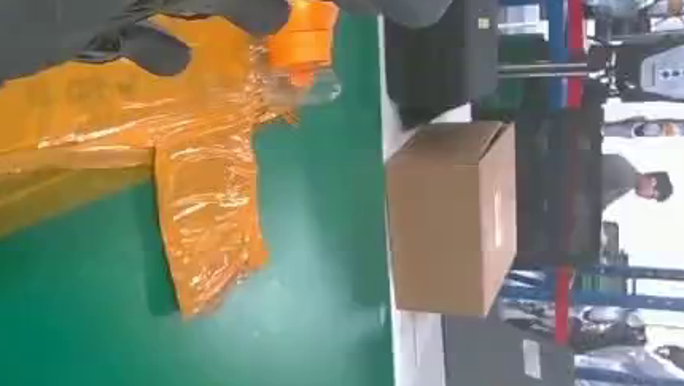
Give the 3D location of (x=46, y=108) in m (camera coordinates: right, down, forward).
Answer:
(-0.152, -0.043, 0.341)

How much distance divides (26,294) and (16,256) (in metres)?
0.021

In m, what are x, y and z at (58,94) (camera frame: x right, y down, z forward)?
(-0.149, -0.052, 0.349)

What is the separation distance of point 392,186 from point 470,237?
0.370ft

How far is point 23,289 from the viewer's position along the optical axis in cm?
34.1

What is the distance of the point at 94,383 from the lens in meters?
0.388

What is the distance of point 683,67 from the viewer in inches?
109.22

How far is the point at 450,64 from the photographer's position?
33.59 inches

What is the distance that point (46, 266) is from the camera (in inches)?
13.94

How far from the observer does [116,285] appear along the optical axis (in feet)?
1.329

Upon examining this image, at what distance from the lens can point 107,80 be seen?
15.10 inches

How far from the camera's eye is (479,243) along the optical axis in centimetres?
83.6

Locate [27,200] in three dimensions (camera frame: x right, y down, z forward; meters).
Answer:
(-0.162, 0.004, 0.341)

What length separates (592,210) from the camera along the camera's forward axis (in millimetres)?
1833
